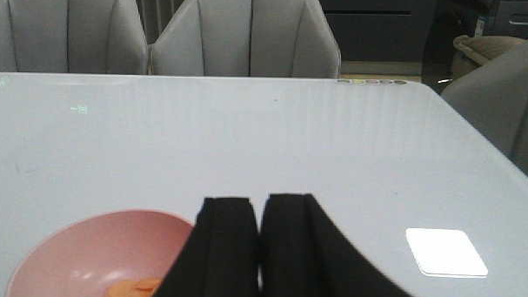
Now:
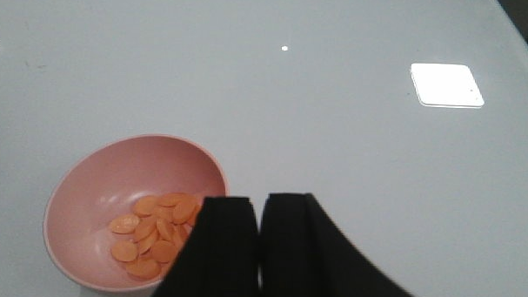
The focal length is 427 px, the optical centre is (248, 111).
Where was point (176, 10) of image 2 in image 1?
[167, 128]
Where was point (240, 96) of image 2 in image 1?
[227, 194]
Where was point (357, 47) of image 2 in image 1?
[340, 156]
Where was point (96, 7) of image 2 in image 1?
[92, 126]
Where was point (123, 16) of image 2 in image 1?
[116, 132]
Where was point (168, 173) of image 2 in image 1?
[148, 255]
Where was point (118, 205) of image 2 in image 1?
[90, 289]
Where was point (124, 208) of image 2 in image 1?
[96, 293]
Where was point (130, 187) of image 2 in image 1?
[105, 270]
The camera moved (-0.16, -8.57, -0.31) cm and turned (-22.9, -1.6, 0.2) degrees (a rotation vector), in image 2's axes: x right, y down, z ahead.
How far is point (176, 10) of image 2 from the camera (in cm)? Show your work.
Same point in image 1: (167, 128)
Lens distortion: small
Without the rotation = (167, 128) rotated by (22.9, 1.6, -0.2) degrees = (174, -49)
Parallax in y = -49 - 10 = -59 px
Pixels from centre = -49 - 111 = -160 px
Depth = (focal length · move down - pixels from centre · move ahead) / parallax = (427 · (-8.57) - (-160) · (-0.31)) / (-59) = (-3659.39 - 49.6) / (-59) = -3708.99 / (-59) = 62.9 cm
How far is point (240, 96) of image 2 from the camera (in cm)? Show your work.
Same point in image 1: (227, 194)
Lens distortion: small
Without the rotation = (227, 194) rotated by (22.9, 1.6, -0.2) degrees = (239, 21)
Parallax in y = 21 - 96 = -75 px
Pixels from centre = 21 - 111 = -90 px
Depth = (focal length · move down - pixels from centre · move ahead) / parallax = (427 · (-8.57) - (-90) · (-0.31)) / (-75) = (-3659.39 - 27.9) / (-75) = -3687.29 / (-75) = 49.2 cm
